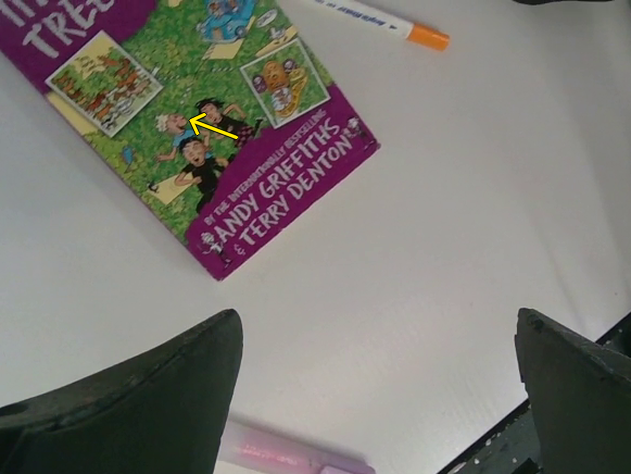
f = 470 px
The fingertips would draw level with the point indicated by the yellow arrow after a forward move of 14 centimeters.
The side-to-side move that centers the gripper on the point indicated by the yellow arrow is 10 centimeters to the left.
